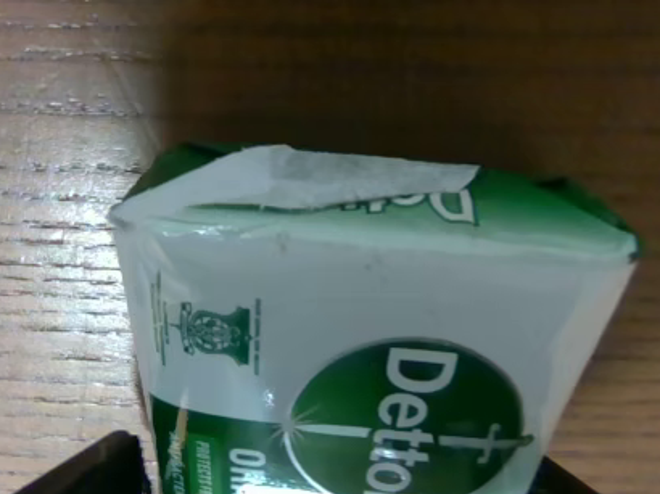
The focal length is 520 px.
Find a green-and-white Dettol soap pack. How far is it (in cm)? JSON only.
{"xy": [372, 295], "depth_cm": 5.2}
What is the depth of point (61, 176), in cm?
7.7
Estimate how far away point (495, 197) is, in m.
0.055
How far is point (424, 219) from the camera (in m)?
0.051
